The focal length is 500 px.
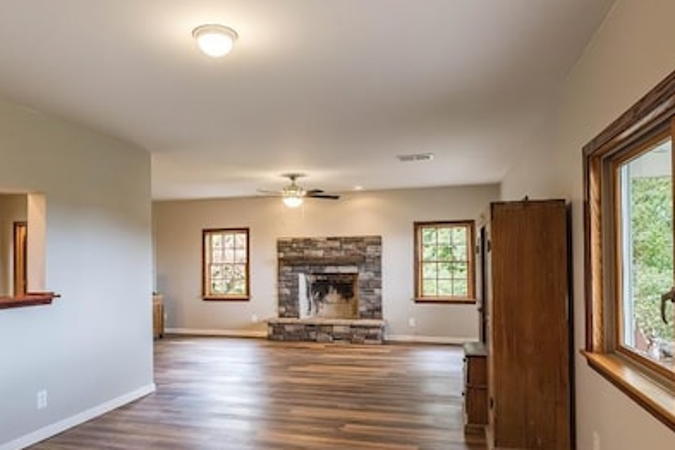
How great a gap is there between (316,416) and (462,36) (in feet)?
10.1

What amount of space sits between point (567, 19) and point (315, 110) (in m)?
1.83

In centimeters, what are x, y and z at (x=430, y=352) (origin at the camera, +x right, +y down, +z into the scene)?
(129, 183, 708)

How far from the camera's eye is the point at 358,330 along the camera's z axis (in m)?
7.96

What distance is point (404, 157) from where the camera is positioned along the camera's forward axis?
565 cm

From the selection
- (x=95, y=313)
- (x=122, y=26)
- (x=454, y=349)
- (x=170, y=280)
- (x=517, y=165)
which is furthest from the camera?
(x=170, y=280)

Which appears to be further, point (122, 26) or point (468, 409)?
point (468, 409)

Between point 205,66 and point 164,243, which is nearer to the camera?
point 205,66

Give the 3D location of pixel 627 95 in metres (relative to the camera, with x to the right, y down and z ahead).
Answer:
(1.22, -0.54, 2.24)

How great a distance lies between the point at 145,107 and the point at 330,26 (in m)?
1.78

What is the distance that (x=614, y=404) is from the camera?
2378mm

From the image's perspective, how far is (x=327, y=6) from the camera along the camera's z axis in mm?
2243

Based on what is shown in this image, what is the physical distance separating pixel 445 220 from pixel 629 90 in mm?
5908

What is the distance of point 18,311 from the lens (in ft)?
11.2

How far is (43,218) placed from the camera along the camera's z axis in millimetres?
3680

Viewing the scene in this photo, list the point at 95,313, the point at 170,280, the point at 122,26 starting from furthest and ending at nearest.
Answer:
1. the point at 170,280
2. the point at 95,313
3. the point at 122,26

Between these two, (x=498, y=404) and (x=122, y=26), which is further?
(x=498, y=404)

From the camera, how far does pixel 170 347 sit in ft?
24.5

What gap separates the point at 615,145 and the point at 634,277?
648 mm

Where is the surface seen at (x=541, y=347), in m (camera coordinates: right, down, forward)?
(1.26, 0.77, 3.15)

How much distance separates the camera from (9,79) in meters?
3.01

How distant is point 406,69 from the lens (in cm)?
302

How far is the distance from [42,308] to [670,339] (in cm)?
388
